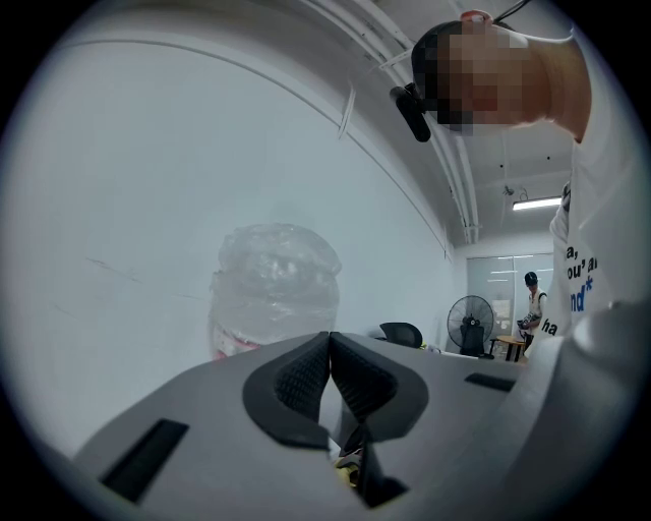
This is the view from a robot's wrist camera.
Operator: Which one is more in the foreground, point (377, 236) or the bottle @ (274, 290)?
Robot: bottle @ (274, 290)
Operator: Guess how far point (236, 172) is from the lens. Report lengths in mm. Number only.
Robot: 391
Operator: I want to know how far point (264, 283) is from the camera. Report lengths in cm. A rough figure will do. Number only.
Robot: 22
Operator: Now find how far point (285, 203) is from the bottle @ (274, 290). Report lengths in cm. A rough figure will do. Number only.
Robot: 37
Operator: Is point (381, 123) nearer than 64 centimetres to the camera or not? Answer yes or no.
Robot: No
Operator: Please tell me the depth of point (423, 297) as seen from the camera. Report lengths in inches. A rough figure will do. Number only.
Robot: 54
